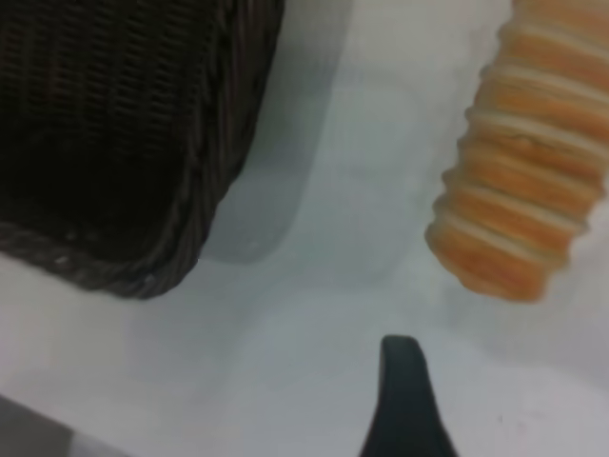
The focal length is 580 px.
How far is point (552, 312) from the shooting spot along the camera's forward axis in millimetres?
278

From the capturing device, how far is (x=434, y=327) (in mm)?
297

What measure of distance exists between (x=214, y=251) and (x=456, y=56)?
168 mm

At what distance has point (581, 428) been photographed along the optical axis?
0.276 meters

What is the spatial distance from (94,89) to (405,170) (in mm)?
188

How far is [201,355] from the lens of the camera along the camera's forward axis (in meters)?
0.342

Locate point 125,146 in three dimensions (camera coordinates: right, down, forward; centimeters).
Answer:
(-10.1, -5.1, 33.8)

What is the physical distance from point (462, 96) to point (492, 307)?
0.105 meters

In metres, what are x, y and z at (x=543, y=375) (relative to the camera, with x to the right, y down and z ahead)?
(0.117, 0.068, 0.280)

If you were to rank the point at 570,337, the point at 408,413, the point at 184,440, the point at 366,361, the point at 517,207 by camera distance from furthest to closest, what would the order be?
the point at 184,440, the point at 366,361, the point at 570,337, the point at 517,207, the point at 408,413

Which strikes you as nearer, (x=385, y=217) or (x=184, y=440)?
(x=385, y=217)

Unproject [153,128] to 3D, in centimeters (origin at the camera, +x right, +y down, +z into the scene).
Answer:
(-8.3, -6.0, 33.3)

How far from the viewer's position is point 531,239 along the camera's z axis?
0.796 feet

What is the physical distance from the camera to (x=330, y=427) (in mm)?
318

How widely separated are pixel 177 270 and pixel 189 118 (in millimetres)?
115

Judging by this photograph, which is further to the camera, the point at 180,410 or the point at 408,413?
the point at 180,410

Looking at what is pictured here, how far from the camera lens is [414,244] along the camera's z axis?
29.8 centimetres

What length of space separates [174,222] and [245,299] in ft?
0.338

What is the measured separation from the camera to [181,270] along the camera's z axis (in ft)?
0.805

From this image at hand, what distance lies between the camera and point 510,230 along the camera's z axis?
244mm

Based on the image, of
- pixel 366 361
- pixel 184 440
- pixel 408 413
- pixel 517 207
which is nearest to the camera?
pixel 408 413

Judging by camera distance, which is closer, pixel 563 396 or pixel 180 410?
pixel 563 396

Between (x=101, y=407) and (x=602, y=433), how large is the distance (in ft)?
0.930
